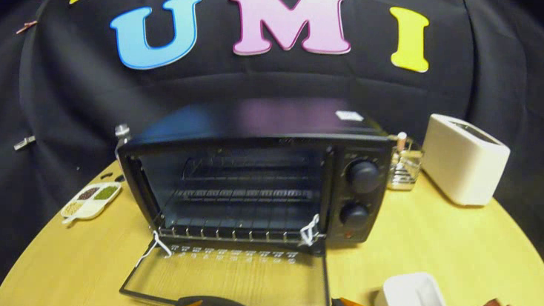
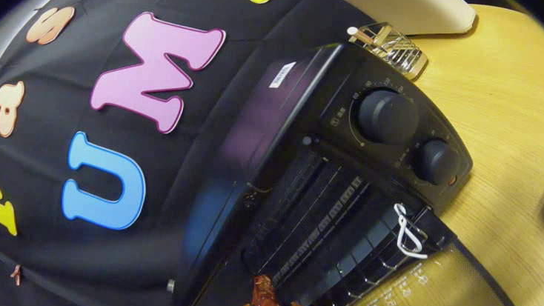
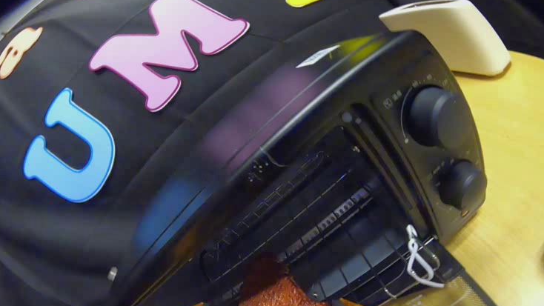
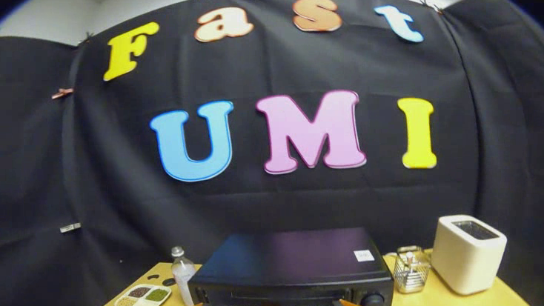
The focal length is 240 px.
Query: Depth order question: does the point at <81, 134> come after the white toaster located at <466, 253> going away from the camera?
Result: yes
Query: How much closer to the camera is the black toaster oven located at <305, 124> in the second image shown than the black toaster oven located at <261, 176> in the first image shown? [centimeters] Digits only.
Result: 29.4
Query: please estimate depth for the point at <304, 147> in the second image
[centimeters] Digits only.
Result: 13.0
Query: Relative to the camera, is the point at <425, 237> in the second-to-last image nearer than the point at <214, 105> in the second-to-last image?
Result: yes
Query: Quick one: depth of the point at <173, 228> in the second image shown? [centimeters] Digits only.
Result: 68.8
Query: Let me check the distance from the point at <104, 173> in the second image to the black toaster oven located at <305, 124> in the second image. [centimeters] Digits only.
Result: 72.7
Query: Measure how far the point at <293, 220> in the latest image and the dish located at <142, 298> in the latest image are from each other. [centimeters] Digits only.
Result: 57.5
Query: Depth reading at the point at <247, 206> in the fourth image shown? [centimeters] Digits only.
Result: 83.3
